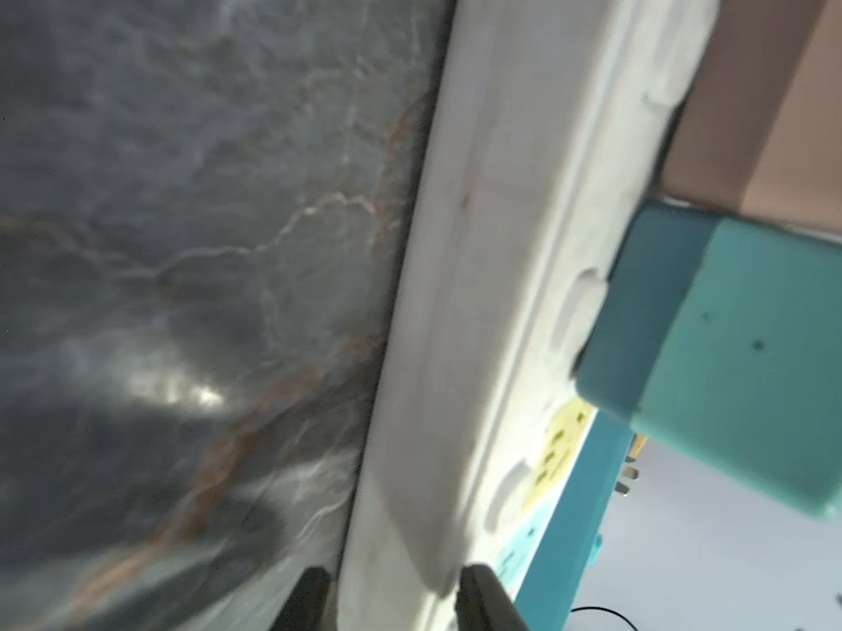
> If you trim the photo inward from its right edge, which gets cut off first, the teal socket block at <770, 343> or the white power strip?
Options: the teal socket block | the white power strip
the teal socket block
> Suppose the white power strip is moved to where the teal socket block at <770, 343> now sits. Which way does it go in the image, right or left?
Options: right | left
right
> If detections are sorted by top-left-origin y in ascending order, which comes first, the teal socket block at <770, 343> or the white power strip?
Options: the white power strip | the teal socket block
the white power strip
